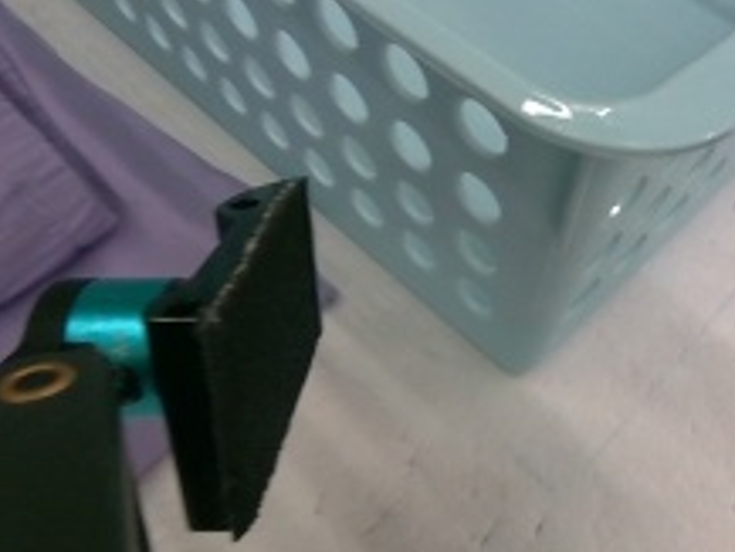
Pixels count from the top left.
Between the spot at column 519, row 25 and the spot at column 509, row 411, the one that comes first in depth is the spot at column 509, row 411.
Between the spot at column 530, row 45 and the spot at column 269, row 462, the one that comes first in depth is the spot at column 269, row 462.
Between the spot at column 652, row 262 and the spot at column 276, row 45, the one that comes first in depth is the spot at column 276, row 45.
